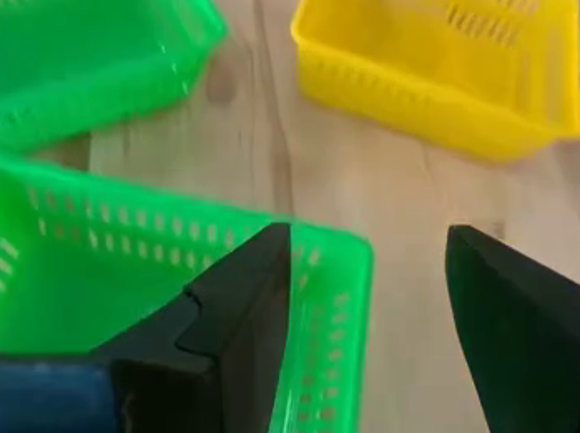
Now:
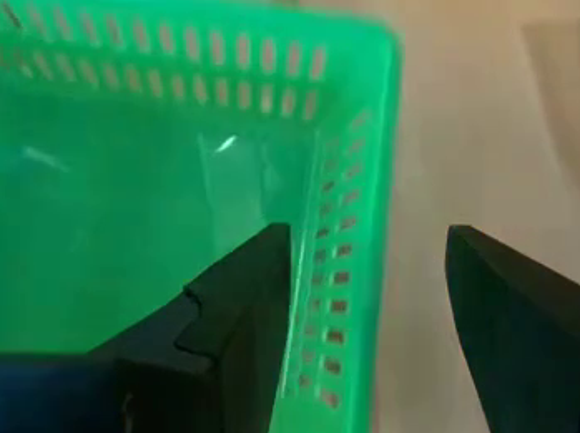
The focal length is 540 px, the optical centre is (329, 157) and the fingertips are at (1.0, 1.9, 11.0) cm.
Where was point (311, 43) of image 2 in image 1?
[310, 243]
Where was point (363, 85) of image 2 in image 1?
[343, 275]
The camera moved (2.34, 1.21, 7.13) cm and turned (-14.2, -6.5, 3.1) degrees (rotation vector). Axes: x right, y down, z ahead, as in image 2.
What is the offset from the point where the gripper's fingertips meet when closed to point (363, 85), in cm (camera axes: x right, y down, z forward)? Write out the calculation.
Match in image 1: (343, 275)
Lens distortion: small
Corrected for the turn = (343, 275) rotated by (14.2, 6.5, -3.1) degrees = (407, 137)
Disparity in y = 137 - 85 = 52 px
Pixels from centre = 137 - 157 = -20 px
Depth = (focal length · move down - pixels from centre · move ahead) / disparity = (540 · 1.21 - (-20) · 7.13) / 52 = (653.4 - (-142.6)) / 52 = 796 / 52 = 15.3 cm
Right of the camera = (x - centre x) · depth / focal length = (363 - 329) · 15.3 / 540 = 1.0 cm
Down from the camera = (y - centre y) · depth / focal length = (85 - 157) · 15.3 / 540 = -2.0 cm
Offset = (right, down, depth) - fingertips = (1.0, -2.0, 15.3) - (1.0, 1.9, 11.0) = (0.0, -3.9, 4.3) cm
Is that point where the fingertips would close? no
